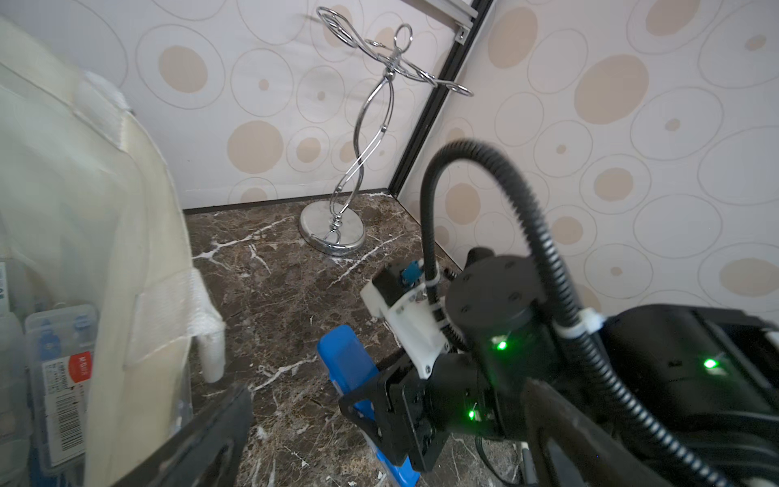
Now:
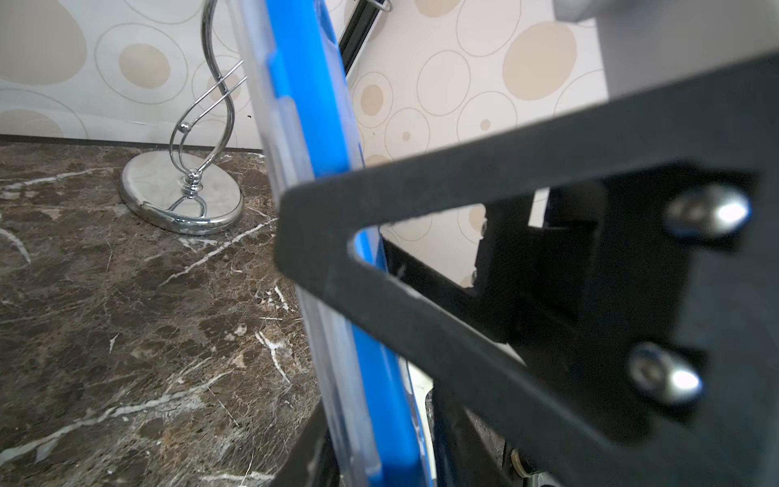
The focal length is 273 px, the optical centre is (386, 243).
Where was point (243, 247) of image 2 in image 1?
[368, 263]
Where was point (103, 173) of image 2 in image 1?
[290, 220]
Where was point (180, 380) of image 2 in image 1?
hidden
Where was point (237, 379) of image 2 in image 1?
[376, 349]
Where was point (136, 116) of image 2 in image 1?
[301, 180]
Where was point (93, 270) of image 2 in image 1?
[296, 278]
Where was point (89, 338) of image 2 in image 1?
[301, 316]
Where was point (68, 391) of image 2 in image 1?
[297, 343]
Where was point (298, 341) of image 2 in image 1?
hidden
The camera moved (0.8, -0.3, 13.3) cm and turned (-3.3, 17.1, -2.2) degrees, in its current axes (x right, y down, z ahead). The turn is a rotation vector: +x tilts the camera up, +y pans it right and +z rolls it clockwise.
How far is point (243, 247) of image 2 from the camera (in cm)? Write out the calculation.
Match in image 1: (368, 263)
Lens distortion: small
Corrected for the turn = (368, 263) rotated by (3.3, -17.1, 2.2) degrees = (282, 246)
Disparity in x = 282 − 243 = 39 px
Pixels from centre = 282 − 386 = -104 px
Depth = (focal length × move right − pixels from centre × move ahead) ÷ disparity = (273 × 0.8 − (-104) × 13.3) ÷ 39 = (218.4 − (-1383.2)) ÷ 39 = 1601.6 ÷ 39 = 41.1 cm
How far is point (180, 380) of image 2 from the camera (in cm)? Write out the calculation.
Match in image 1: hidden, so can't triangulate
Estimated depth ≈ 26.3 cm
